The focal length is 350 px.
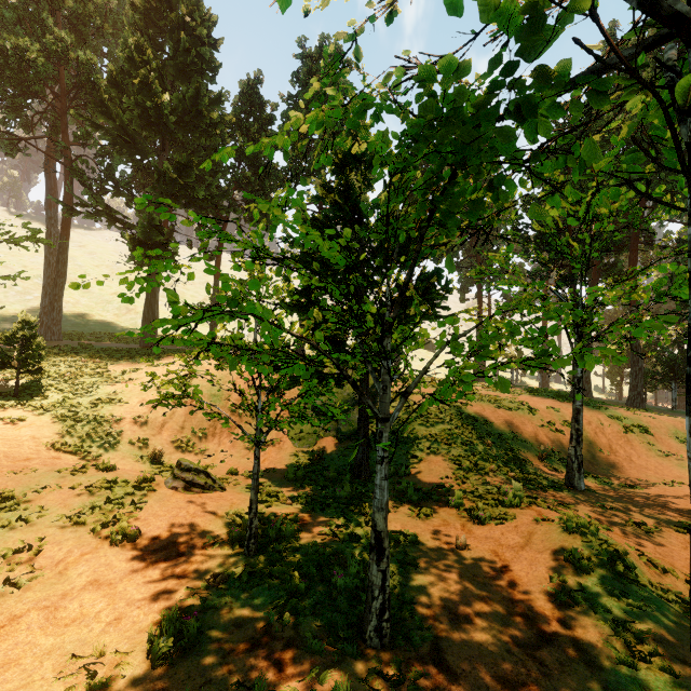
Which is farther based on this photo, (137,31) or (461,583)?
(137,31)

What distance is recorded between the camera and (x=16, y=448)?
36.4ft

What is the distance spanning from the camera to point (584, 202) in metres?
14.2

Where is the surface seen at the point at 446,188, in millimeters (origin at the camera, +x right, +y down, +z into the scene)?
(1065, -1658, 3646)

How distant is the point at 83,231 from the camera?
72.8 meters

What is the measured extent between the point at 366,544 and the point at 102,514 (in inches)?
244

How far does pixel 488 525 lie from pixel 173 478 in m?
8.81

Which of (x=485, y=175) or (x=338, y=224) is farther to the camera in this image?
(x=338, y=224)

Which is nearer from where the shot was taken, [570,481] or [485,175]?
[485,175]

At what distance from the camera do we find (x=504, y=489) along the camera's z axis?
1105 centimetres

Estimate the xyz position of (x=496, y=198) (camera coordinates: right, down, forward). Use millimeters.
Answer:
(1737, -1700, 3984)

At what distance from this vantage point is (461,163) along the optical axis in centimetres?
317

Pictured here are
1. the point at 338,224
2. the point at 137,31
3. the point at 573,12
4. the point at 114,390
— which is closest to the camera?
the point at 573,12

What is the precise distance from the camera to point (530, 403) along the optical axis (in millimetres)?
21875

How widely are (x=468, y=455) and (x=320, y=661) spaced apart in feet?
36.9

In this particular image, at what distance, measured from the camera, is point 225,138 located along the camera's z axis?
26.9 metres

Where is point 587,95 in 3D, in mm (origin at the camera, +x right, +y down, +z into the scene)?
(1714, -1768, 2443)

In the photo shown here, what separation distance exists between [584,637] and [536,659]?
1014mm

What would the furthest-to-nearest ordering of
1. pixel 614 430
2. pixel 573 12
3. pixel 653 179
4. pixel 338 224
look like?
pixel 653 179 > pixel 614 430 > pixel 338 224 > pixel 573 12

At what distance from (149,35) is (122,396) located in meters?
26.4

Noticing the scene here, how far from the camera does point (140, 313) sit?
4100 cm

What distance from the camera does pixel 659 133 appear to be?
20.0 feet

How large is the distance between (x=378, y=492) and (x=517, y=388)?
84.6 feet
